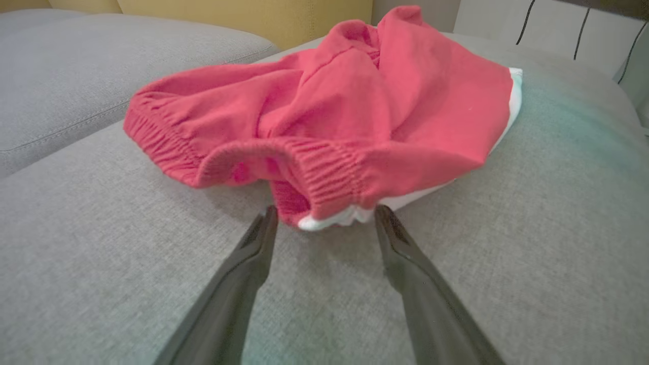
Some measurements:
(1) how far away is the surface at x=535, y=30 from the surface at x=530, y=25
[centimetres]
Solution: 2.3
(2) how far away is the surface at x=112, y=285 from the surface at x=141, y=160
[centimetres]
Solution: 9.9
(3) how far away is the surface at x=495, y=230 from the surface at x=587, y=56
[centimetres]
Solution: 92.9
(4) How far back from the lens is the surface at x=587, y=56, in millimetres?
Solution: 656
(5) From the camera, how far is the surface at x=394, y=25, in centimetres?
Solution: 21.7
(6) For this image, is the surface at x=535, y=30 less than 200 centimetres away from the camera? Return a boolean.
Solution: True
